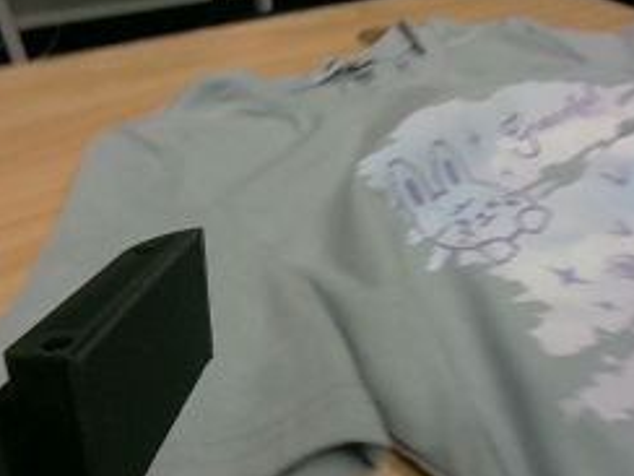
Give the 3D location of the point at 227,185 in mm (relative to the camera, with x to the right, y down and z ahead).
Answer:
(-42, -25, 278)

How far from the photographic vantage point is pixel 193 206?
26.5 cm

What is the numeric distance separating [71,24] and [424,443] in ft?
5.59

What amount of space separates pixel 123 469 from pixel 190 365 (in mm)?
21

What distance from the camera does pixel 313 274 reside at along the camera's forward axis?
0.732ft

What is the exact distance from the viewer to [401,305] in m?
0.19

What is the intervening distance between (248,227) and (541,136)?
0.555 feet

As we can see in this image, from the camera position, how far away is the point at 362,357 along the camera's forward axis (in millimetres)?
179

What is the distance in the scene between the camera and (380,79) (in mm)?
357

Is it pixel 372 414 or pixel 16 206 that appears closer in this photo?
pixel 372 414

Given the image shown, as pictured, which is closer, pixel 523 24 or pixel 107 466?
pixel 107 466

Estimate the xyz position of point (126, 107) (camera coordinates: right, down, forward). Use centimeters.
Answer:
(-11.2, -7.7, 34.3)

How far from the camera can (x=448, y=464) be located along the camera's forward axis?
0.512 feet

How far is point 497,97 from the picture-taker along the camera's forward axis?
30.7cm

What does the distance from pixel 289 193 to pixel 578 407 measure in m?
0.16

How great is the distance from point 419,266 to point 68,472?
0.582 ft

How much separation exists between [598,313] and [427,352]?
0.07m

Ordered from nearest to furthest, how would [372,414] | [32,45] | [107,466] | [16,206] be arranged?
1. [107,466]
2. [372,414]
3. [16,206]
4. [32,45]

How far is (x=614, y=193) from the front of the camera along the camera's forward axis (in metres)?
0.26

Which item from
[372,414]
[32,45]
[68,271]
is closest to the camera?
[372,414]

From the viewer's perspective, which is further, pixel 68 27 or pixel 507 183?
pixel 68 27

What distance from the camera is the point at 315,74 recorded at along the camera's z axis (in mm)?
370

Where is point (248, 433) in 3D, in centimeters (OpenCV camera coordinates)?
(-2.0, 5.9, 17.7)
